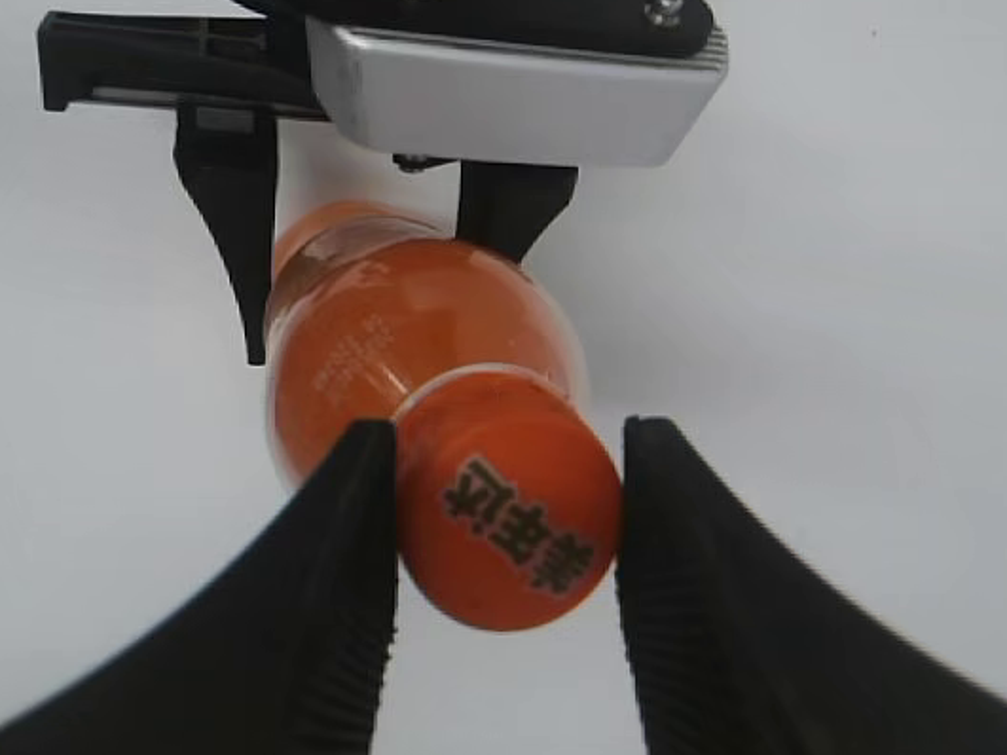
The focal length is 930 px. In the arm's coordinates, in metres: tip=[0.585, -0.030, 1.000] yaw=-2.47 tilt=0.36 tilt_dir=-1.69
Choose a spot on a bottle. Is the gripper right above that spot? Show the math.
Bottle: pixel (404, 338)
Going straight down, the gripper lands at: (512, 496)
Error right in the picture: about -0.008 m
Error up in the picture: about 0.015 m
Picture right, in the arm's axes = (cos(yaw), sin(yaw)) = (cos(-2.47), sin(-2.47)) = (-0.783, -0.622)
Picture up, in the arm's axes = (-sin(yaw), cos(yaw)) = (0.622, -0.783)
Move = error right * picture right + error up * picture up = -0.008 * (-0.783, -0.622) + 0.015 * (0.622, -0.783) = (0.016, -0.007) m
New position = tip + move = (0.585, -0.030) + (0.016, -0.007) = (0.601, -0.037) m
Distance to move = sqrt(0.016^2 + (-0.007)^2) = 0.017 m
Lined up (within 0.02 m)? 0.017 < 0.02, so yes
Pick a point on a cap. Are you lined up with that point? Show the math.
Cap: pixel (509, 522)
Going straight down, the gripper lands at: (512, 496)
Error right in the picture: about -0.003 m
Error up in the picture: about 0.000 m
Picture right, in the arm's axes = (cos(yaw), sin(yaw)) = (cos(-2.47), sin(-2.47)) = (-0.783, -0.622)
Picture up, in the arm's axes = (-sin(yaw), cos(yaw)) = (0.622, -0.783)
Move = error right * picture right + error up * picture up = -0.003 * (-0.783, -0.622) + 0.000 * (0.622, -0.783) = (0.002, 0.002) m
New position = tip + move = (0.585, -0.030) + (0.002, 0.002) = (0.587, -0.028) m
Distance to move = sqrt(0.002^2 + 0.002^2) = 0.003 m
Lined up (within 0.02 m)? 0.003 < 0.02, so yes
